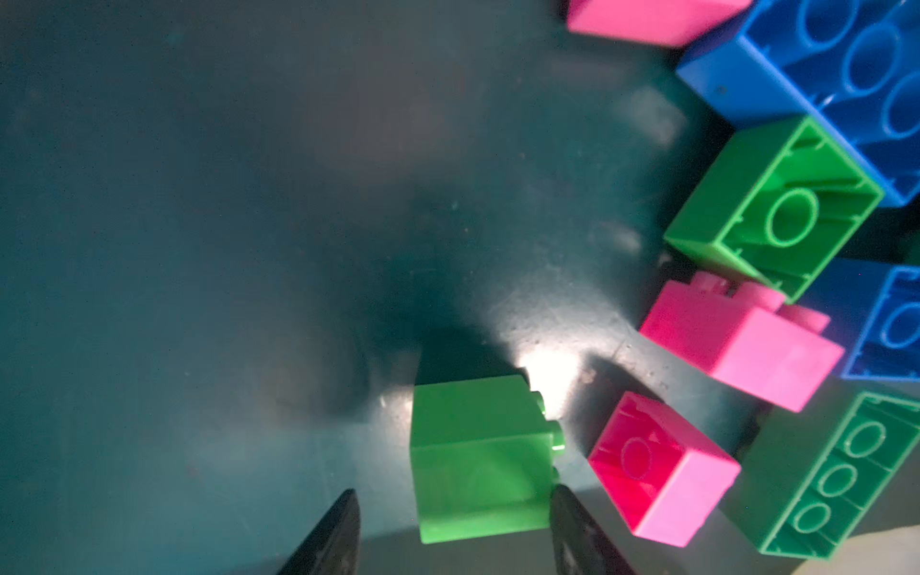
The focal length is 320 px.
Question: Would shifting the blue brick at pixel <758, 66> to the right be the way to align it with the stationary gripper?
[1] Yes
[2] No
Answer: 2

Question: To get to the small pink brick at pixel <666, 474>, what vertical direction in the photo does the blue brick at pixel <758, 66> need to move in?
[1] down
[2] up
Answer: 1

Question: As pictured, are the gripper fingers to the left or the right of the small pink brick at pixel <666, 474>?
[1] right
[2] left
Answer: 2

